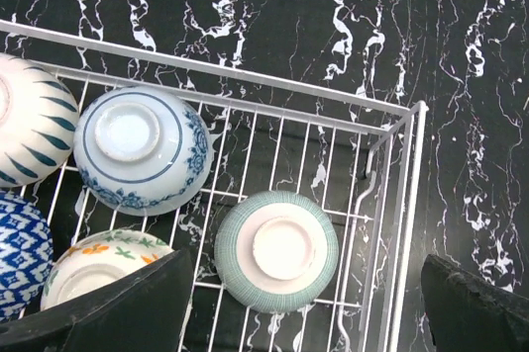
sideways offset the blue zigzag bowl located at 38,107 vs gripper
Give it in meters. Answer: left by 0.212 m
How much farther forward along the gripper's pointing direction is the teal-grid bowl located at 263,301 than the fingertips? Give it in meters. Answer: 0.064 m
Can you tell me the distance from the gripper's fingers to the teal-gridded bowl located at 275,248? Give it in meters. Answer: 0.155 m
How far away along the pointing direction is the blue-flowered bowl located at 25,233 from the gripper fingertips? Give it in meters. Answer: 0.094 m
You're trying to reach the blue-flowered bowl located at 25,233. Move left or right? Answer: left
